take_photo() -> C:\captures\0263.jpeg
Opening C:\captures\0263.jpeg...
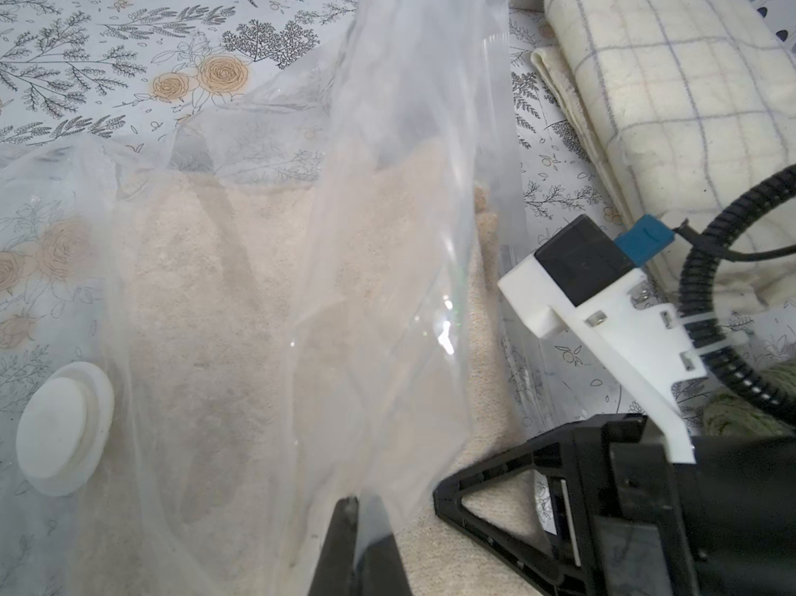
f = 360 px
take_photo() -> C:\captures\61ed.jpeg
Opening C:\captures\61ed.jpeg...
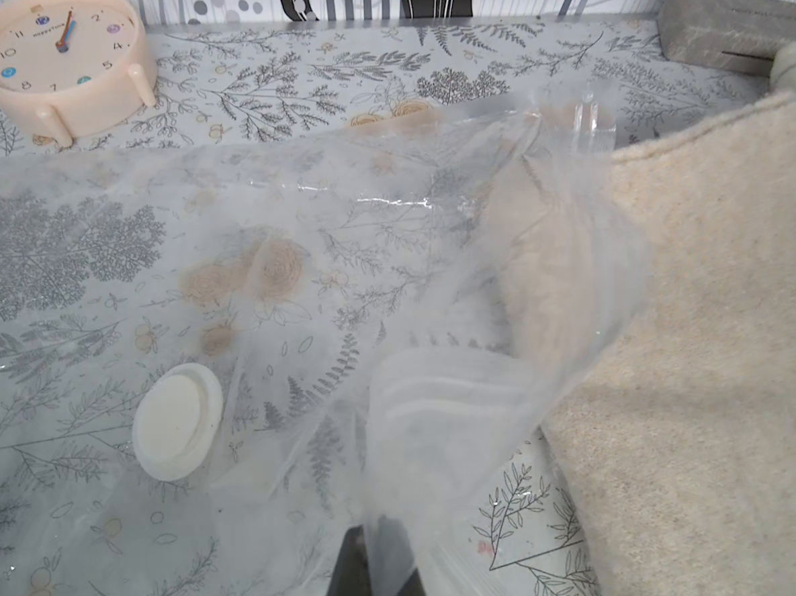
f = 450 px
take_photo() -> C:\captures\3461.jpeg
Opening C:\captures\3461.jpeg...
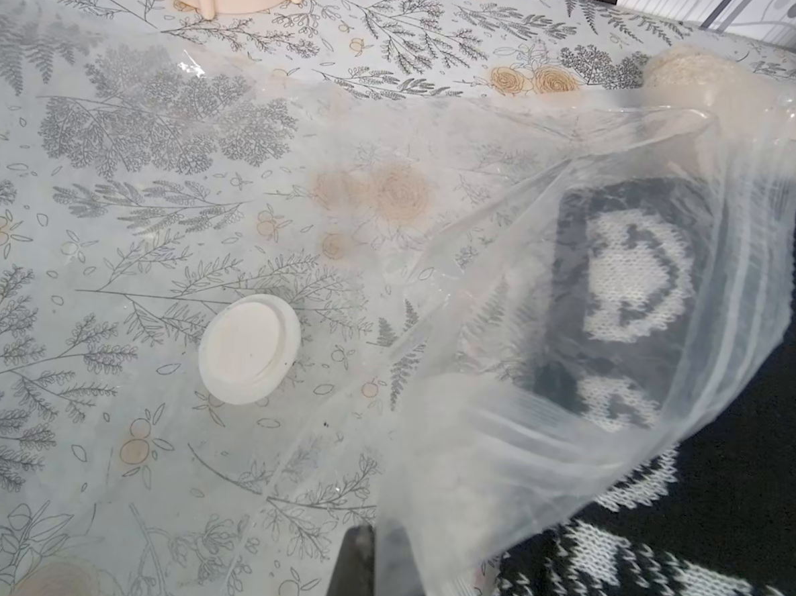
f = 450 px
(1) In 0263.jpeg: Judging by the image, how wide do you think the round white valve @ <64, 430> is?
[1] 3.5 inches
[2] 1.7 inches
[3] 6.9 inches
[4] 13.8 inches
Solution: 2
